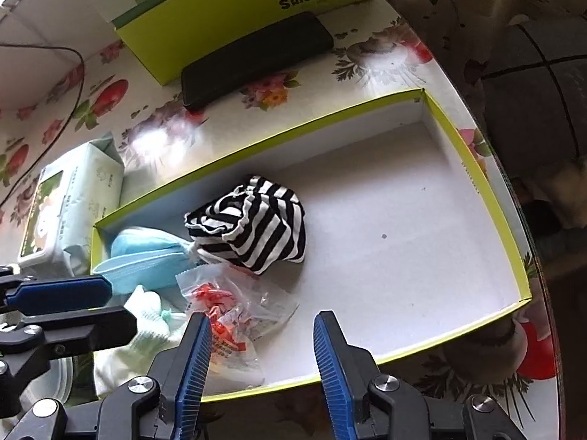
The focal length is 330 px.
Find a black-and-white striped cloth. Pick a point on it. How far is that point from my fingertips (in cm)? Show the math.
Where the fingertips would meet: pixel (262, 326), depth ≈ 12.9 cm
Black-and-white striped cloth: pixel (256, 226), depth ≈ 19.2 cm
Ahead = object depth − fingertip depth = 19.2 − 12.9 = 6.3 cm
Right of the fingertips ≈ -0.3 cm
Down from the fingertips ≈ -4.2 cm
Straight-line distance = √(ahead² + right² + down²) = √(6.3² + (-0.3)² + (-4.2)²) = 7.6 cm
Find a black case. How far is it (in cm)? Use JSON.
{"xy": [256, 61], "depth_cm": 29.2}
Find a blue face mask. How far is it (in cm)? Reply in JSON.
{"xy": [143, 258], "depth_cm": 22.5}
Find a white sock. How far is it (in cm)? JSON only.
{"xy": [149, 328], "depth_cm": 19.2}
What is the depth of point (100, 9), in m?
0.243
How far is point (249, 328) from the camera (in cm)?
19.2
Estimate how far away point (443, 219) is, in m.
0.184
